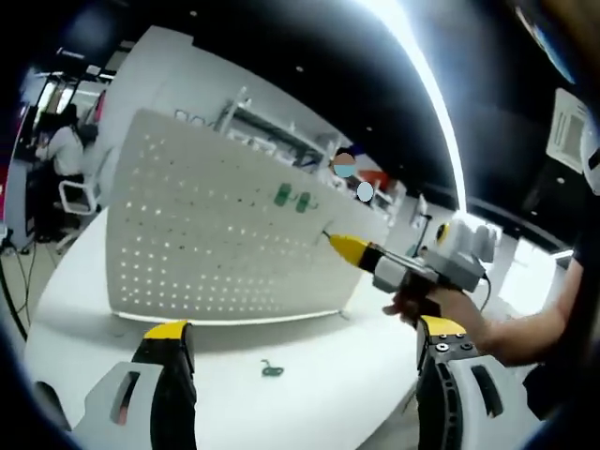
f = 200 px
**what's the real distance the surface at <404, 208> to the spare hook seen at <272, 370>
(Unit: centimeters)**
Estimated: 544.2 centimeters.

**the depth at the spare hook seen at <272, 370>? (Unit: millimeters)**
306 millimeters from the camera.

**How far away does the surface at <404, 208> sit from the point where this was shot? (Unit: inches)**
I'd estimate 192.7 inches.

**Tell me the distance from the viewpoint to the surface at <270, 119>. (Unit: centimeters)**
I'd say 212.5 centimeters.

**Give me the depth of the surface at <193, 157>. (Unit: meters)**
It's roughly 0.251 meters from the lens.

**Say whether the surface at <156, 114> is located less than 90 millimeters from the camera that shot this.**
No.

